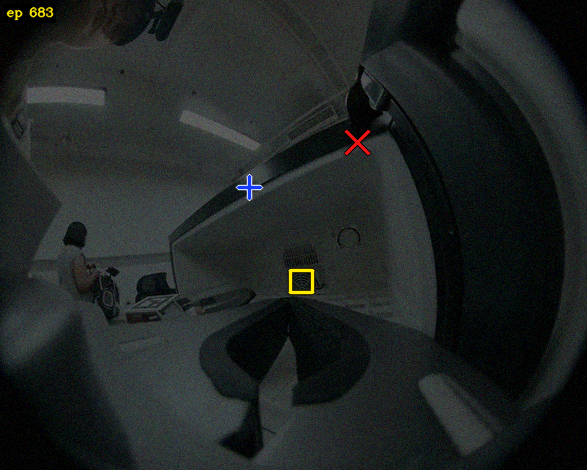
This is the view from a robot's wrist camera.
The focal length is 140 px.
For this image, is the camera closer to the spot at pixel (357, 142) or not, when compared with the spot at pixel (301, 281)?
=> yes
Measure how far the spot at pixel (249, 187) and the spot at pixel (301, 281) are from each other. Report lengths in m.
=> 0.25 meters
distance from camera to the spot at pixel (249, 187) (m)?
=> 0.13 meters
